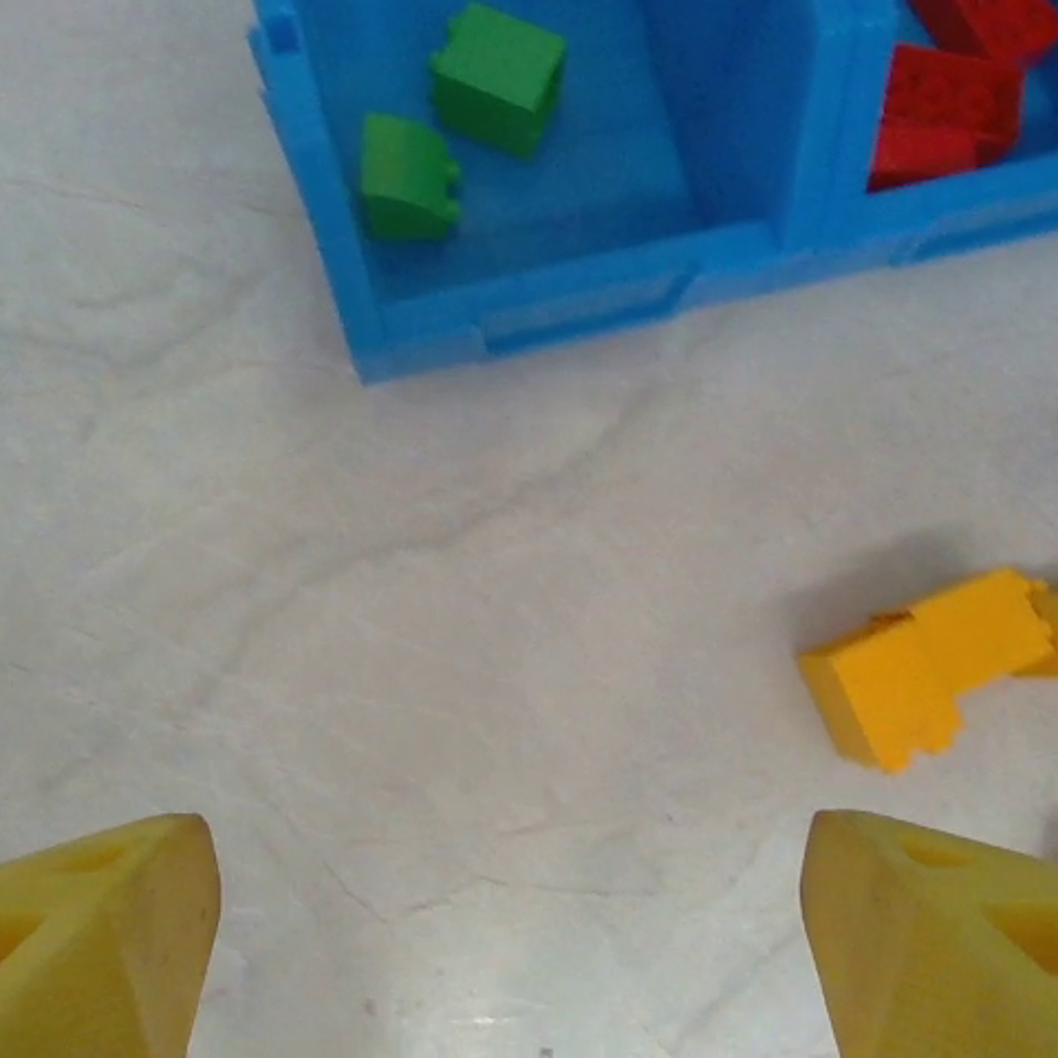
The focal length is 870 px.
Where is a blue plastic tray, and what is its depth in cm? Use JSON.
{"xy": [697, 175], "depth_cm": 32.3}
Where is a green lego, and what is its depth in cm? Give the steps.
Location: (501, 65)
Edge pixels: (437, 53), (557, 104)
Size in the image = √((557 - 437)² + (104 - 53)²) = 130 px
Physical size ≈ 4.7 cm
Distance from the camera = focal length × physical size / size in the image = 870 × 4.7 / 130 = 31.5 cm
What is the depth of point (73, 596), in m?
0.30
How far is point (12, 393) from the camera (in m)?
0.32
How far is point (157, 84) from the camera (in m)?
0.34
